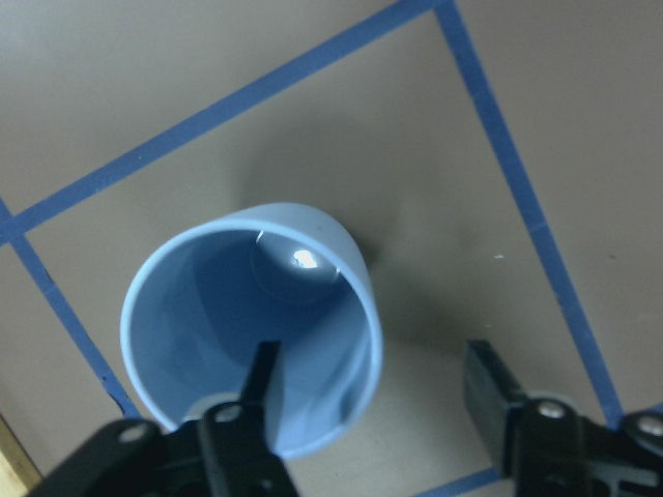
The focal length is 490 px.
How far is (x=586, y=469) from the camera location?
8.4 centimetres

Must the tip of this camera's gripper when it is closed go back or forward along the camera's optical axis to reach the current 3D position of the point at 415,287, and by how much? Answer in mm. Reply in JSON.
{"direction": "forward", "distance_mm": 85}

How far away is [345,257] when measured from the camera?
155mm

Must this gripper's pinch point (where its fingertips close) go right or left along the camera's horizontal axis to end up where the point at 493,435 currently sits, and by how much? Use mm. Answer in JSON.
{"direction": "right", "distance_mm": 27}

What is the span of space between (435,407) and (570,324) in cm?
8.1

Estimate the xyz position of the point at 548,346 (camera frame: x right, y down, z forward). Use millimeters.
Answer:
(106, 51, 247)

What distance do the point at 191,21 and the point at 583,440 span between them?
221 mm

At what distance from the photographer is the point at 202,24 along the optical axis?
8.66 inches

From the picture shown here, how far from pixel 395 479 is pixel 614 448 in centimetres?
19.3

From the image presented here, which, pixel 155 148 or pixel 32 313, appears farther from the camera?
pixel 32 313

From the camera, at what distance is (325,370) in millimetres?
196

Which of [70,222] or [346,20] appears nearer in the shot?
[346,20]

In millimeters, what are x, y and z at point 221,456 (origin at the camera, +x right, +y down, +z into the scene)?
(-22, 39, 90)

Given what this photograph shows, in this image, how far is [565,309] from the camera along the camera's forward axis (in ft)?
0.80

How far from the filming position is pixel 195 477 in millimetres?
100

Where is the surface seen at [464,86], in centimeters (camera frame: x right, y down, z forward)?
(5.7, -7.3, 22.0)

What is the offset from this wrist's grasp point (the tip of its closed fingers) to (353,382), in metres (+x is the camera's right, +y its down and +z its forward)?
(-0.007, 0.008, 0.007)

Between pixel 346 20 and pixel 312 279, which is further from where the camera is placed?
pixel 312 279

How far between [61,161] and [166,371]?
0.458 feet

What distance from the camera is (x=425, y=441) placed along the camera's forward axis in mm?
265

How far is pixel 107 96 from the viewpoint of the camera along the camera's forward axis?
23.0cm

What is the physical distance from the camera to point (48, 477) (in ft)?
0.29

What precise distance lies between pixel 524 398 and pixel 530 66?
160 mm

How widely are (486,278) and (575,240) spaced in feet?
0.15

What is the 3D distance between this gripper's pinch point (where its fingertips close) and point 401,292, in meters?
0.09
